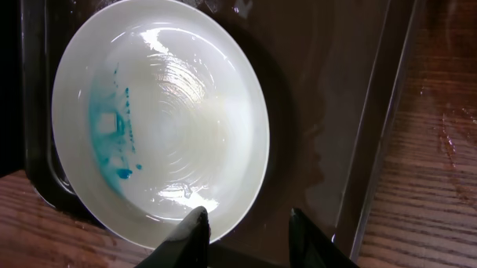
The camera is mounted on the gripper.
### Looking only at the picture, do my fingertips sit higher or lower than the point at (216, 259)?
higher

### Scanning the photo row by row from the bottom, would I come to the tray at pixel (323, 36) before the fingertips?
no

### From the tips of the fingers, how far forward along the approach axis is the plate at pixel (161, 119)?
11.1 centimeters

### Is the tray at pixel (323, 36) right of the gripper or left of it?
right

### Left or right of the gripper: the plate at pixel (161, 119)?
left

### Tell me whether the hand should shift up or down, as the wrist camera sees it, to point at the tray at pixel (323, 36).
up

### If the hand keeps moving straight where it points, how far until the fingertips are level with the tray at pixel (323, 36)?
9.7 centimeters

